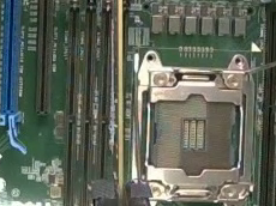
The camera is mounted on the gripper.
width check, the square silver processor socket @ [192, 132] vs 30 millimeters: is it wider
(Y/N)
Answer:
Y.
